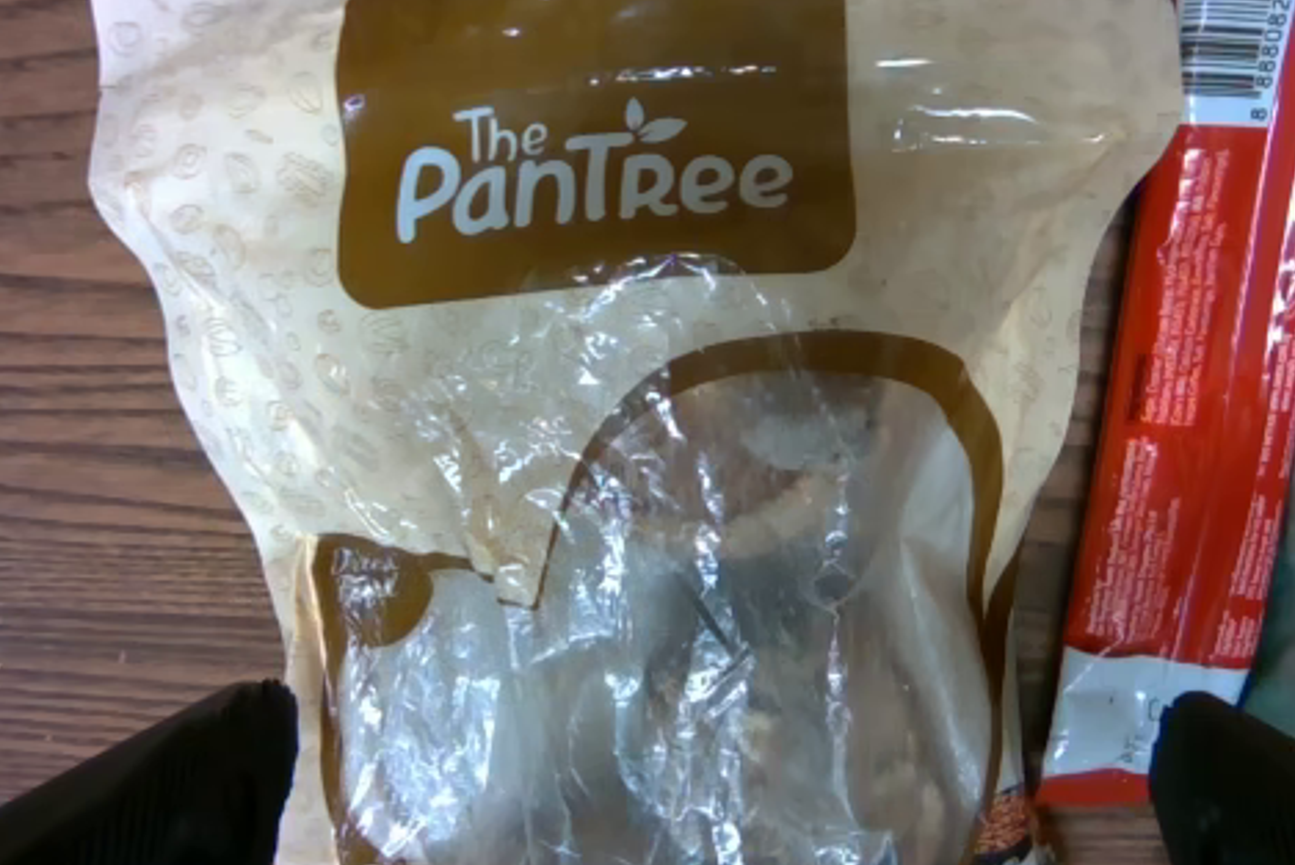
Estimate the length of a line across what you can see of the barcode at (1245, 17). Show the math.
Real size: about 1.5 cm
Edge pixels: (1179, 13), (1290, 20)
Size in the image = sqrt((1290 - 1179)^2 + (20 - 13)^2) = 111 px
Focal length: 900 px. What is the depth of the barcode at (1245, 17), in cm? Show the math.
Depth = focal length * real size / size in the image = 900 * 1.5 / 111 = 12.2 cm
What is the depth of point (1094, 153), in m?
0.118
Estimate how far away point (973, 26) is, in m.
0.115
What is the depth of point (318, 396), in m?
0.128
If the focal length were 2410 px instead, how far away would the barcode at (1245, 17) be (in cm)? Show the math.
Depth = focal length * real size / size in the image = 2410 * 1.5 / 111 = 32.6 cm
